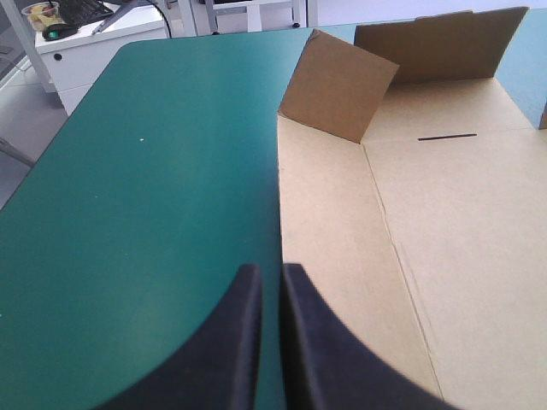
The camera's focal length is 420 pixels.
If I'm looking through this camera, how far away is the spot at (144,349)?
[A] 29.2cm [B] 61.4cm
[A]
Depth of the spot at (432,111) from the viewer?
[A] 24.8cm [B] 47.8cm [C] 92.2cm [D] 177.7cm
[B]
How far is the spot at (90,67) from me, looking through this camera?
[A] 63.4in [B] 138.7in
[A]
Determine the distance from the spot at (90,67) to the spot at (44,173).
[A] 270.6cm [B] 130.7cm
[B]
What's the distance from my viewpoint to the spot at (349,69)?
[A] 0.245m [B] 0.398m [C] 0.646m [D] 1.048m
[B]
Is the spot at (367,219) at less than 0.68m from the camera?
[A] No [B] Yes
[B]
